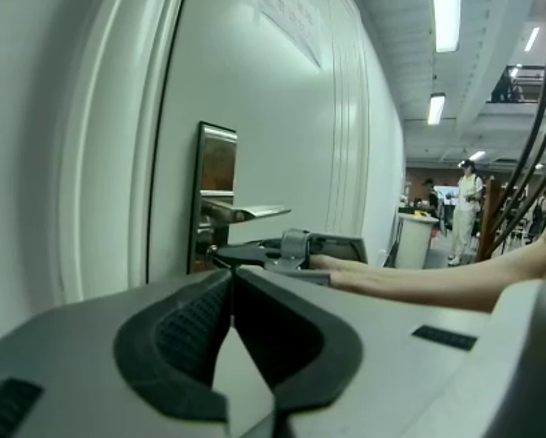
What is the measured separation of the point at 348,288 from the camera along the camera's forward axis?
0.188 metres

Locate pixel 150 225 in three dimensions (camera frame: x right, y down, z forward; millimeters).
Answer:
(-151, 14, 226)

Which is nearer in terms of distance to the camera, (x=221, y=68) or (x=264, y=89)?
(x=221, y=68)

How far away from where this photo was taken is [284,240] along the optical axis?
8.97 inches

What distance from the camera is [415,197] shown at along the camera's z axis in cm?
414.5

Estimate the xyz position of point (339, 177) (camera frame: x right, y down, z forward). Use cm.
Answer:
(23.5, -13.9, 70.2)

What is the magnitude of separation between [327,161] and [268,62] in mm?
350

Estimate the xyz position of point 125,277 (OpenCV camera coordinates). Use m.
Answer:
(-0.172, 0.080, 0.205)

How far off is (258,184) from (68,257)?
308 mm

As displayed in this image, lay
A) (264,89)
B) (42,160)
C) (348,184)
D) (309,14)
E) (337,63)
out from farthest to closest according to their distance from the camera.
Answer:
(348,184), (337,63), (309,14), (264,89), (42,160)

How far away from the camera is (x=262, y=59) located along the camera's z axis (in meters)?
0.310

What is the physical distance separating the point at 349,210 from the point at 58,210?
2.963 ft

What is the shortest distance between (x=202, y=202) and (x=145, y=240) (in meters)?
0.092

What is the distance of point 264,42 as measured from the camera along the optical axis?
0.988 feet

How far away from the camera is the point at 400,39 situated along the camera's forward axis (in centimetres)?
134.5

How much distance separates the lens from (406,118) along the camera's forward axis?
3.378m

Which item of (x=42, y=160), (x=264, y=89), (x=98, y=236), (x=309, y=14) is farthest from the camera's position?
(x=309, y=14)

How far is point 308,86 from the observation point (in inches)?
17.79

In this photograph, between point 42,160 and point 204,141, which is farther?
point 204,141

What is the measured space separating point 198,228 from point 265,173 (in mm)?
173

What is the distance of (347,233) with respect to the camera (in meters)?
0.886

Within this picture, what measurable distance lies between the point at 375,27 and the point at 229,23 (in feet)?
6.383
